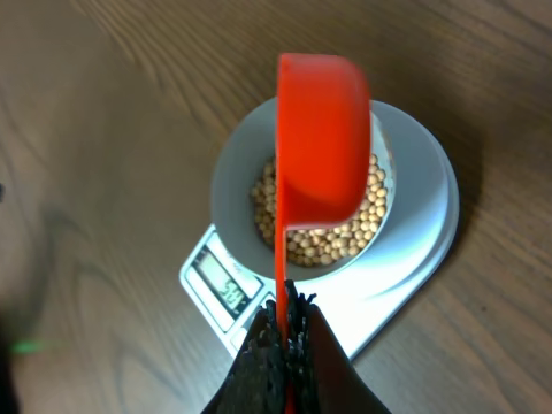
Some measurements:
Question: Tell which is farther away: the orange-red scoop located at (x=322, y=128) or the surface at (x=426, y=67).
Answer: surface at (x=426, y=67)

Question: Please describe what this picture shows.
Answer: A gripper holds an orange-red scoop above a pale bowl of round beige beans, which rests on a white digital scale on a wooden table.

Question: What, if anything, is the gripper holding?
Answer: The gripper is holding an orange-red scoop by its handle.

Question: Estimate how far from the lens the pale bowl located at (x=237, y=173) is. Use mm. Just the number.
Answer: 262

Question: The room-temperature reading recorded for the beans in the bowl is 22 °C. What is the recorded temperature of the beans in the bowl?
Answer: The recorded temperature of the beans is 22 °C.

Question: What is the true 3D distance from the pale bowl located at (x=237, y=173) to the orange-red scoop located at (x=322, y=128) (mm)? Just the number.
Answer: 170

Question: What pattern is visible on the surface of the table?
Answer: A wood grain pattern

